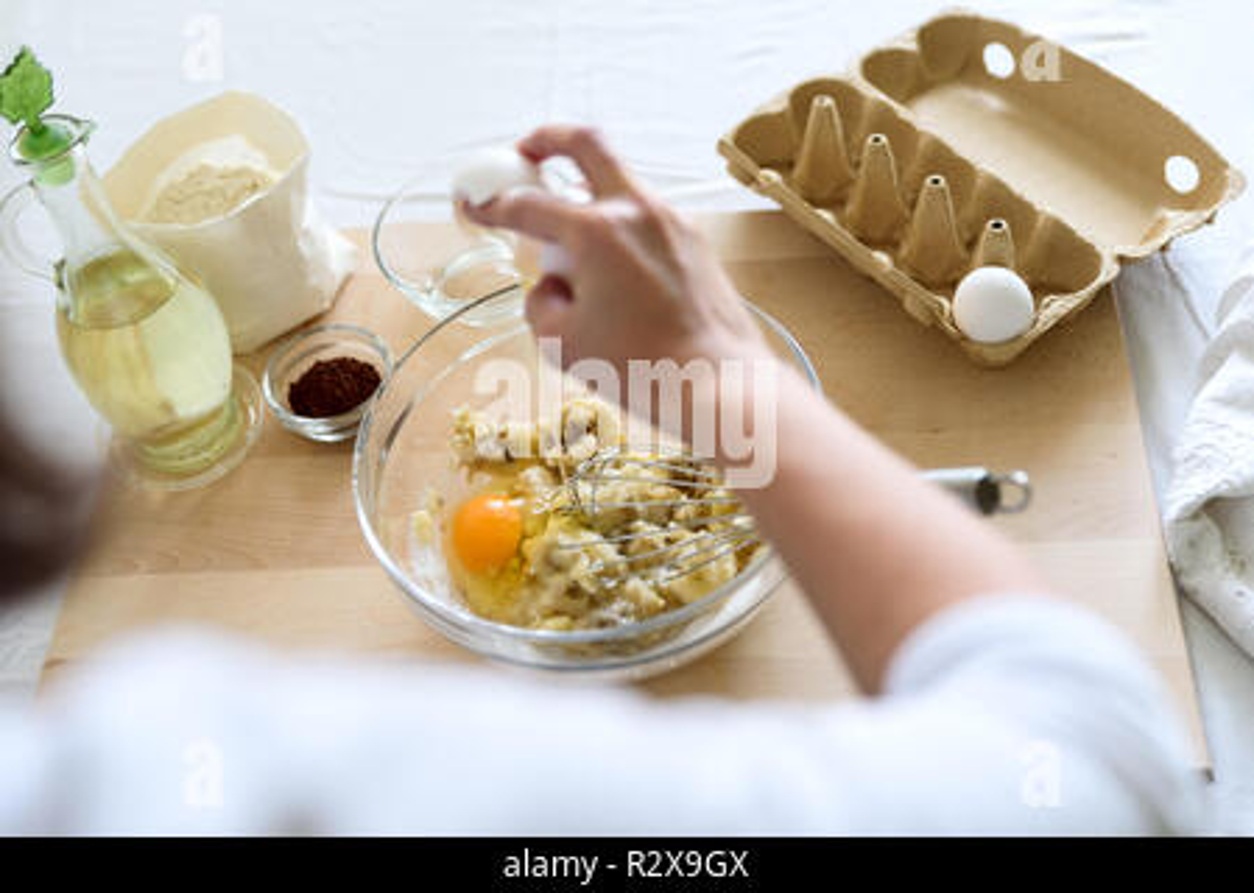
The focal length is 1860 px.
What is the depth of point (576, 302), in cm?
74.6
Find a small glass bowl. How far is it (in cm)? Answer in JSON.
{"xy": [305, 358], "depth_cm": 101.4}
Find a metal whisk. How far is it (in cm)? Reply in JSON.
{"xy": [705, 509], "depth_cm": 90.4}
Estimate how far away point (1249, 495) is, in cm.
90.2
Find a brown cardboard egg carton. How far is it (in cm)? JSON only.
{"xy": [981, 171], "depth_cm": 100.0}
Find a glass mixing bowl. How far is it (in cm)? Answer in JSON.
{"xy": [431, 470], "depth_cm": 95.8}
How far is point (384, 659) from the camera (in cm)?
90.6
